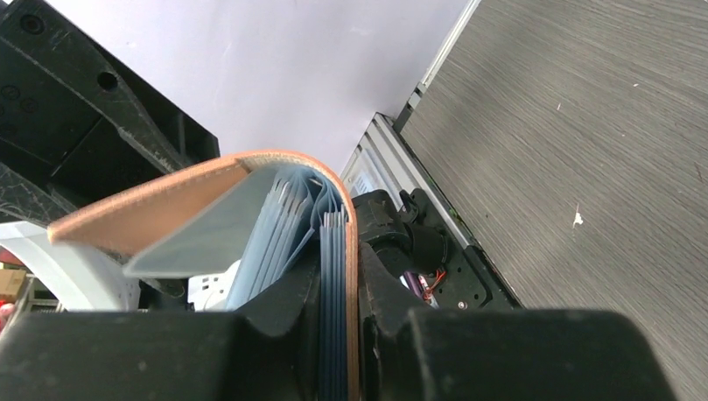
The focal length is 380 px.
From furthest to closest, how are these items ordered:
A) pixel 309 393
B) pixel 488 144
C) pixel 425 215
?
pixel 425 215 → pixel 488 144 → pixel 309 393

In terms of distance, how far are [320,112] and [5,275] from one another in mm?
3982

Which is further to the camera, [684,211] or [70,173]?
[684,211]

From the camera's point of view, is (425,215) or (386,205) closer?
(386,205)

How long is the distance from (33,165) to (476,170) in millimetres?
431

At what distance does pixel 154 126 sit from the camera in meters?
0.163

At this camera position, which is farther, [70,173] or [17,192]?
[70,173]

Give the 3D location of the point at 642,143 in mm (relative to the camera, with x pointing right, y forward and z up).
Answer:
(245, 323, 49)

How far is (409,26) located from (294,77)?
20.4 centimetres

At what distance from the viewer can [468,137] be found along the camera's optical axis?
499 millimetres

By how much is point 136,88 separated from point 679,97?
1.278 feet

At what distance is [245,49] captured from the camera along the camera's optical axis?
568 millimetres

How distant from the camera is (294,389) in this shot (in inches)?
2.41

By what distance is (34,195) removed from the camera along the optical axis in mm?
155

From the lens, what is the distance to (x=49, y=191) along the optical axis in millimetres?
158

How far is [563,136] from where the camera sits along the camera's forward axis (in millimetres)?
386

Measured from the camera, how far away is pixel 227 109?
0.620m

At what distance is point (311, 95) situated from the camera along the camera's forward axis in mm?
649

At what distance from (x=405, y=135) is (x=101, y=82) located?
50.3 centimetres

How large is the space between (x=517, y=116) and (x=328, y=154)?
38.5cm

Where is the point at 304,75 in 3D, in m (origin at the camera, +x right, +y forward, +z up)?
(-0.081, 0.622, 0.205)

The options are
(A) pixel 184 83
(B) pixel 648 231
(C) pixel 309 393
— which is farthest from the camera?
(A) pixel 184 83

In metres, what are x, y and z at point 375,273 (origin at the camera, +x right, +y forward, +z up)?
(0.006, 0.106, -0.020)
